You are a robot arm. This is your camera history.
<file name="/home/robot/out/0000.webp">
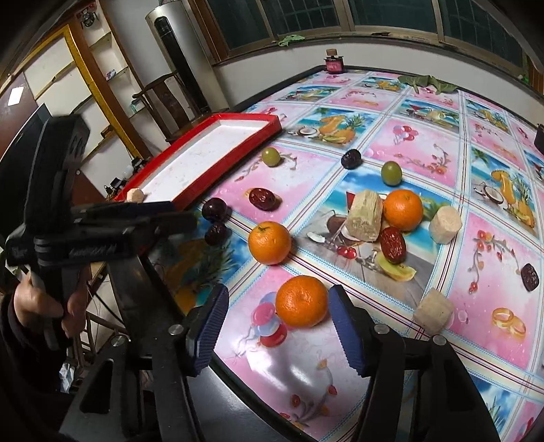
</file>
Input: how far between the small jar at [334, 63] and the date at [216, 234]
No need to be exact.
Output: 65 centimeters
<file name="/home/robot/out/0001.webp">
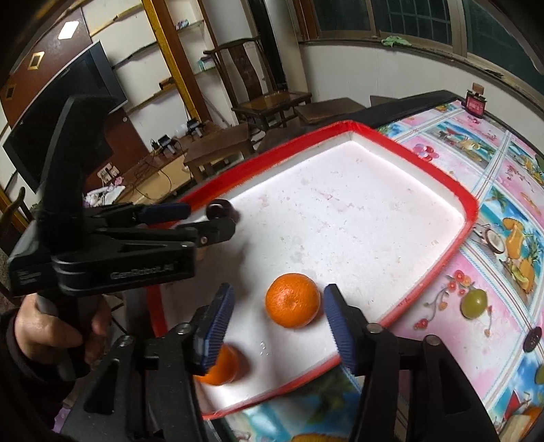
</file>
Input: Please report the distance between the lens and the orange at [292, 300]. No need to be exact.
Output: 12 centimeters
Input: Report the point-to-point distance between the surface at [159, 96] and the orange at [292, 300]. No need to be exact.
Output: 198 centimeters
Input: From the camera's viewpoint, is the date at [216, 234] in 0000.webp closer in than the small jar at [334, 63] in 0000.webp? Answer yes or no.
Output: yes
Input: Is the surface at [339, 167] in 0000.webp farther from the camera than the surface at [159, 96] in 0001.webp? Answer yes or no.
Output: no
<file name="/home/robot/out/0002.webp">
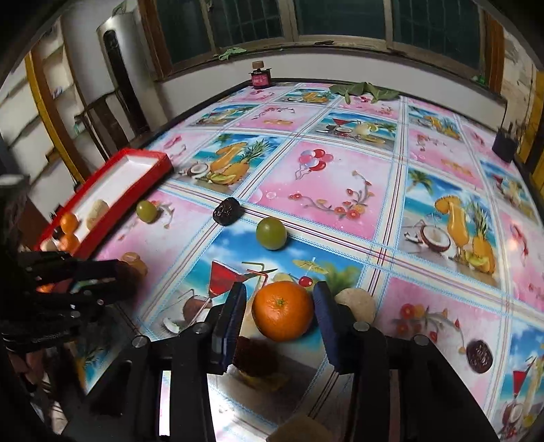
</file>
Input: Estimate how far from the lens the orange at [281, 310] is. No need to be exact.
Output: 10 centimeters
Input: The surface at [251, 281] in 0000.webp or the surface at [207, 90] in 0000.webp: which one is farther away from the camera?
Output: the surface at [207, 90] in 0000.webp
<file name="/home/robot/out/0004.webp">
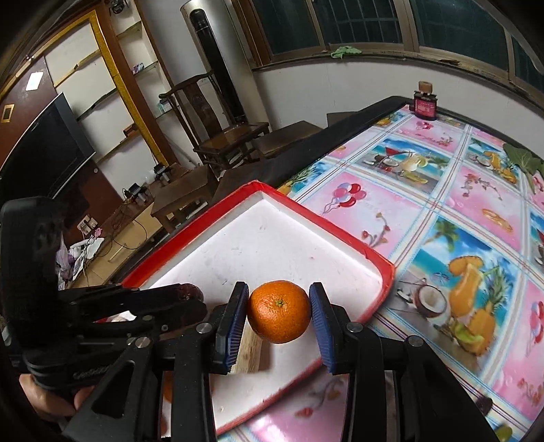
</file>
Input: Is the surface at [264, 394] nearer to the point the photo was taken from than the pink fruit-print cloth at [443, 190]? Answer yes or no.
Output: yes
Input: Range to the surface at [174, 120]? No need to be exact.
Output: 158 centimeters
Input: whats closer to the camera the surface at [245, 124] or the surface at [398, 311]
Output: the surface at [398, 311]
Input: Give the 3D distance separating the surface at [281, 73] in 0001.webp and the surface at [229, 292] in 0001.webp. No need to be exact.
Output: 183 centimeters
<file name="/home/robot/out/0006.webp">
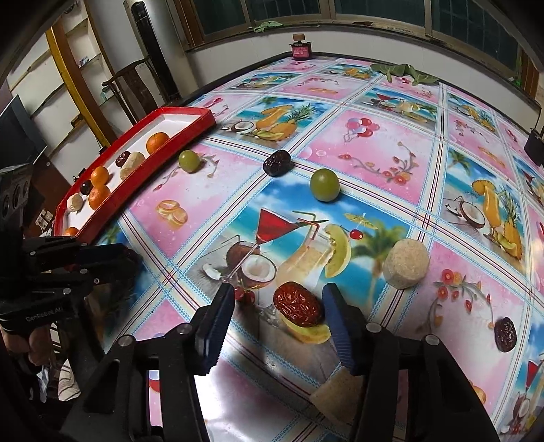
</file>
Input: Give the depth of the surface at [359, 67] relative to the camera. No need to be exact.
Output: 40 centimeters
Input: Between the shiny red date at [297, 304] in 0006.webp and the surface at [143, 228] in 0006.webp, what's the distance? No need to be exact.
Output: 17 centimeters
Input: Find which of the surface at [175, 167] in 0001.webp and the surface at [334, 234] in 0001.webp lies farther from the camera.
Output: the surface at [175, 167] in 0001.webp
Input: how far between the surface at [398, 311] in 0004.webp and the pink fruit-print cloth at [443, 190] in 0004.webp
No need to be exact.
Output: 18 centimeters
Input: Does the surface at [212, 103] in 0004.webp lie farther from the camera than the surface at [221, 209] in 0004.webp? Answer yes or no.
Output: yes
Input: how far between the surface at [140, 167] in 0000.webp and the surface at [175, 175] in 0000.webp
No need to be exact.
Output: 163 centimeters
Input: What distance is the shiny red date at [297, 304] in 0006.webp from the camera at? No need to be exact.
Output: 11 centimeters
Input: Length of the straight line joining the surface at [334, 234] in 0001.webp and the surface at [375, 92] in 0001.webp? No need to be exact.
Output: 160 centimeters
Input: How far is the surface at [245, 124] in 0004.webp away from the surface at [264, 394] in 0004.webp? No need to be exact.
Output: 165 centimeters
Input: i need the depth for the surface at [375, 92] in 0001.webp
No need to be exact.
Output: 122 centimeters
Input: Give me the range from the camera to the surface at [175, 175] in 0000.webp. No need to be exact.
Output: 35 centimeters
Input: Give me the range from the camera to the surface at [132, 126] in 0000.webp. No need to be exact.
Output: 153 centimeters
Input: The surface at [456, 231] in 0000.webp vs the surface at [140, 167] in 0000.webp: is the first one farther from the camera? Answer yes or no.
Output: no
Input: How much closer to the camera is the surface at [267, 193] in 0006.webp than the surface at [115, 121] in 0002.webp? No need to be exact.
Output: 103 centimeters
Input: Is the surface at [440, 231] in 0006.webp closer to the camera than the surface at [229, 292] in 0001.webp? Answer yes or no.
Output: no
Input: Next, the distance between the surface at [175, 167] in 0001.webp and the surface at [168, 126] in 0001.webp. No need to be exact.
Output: 51 centimeters
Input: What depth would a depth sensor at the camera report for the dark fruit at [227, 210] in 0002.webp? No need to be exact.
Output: 19 centimeters
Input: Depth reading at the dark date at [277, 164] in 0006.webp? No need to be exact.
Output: 18 centimeters
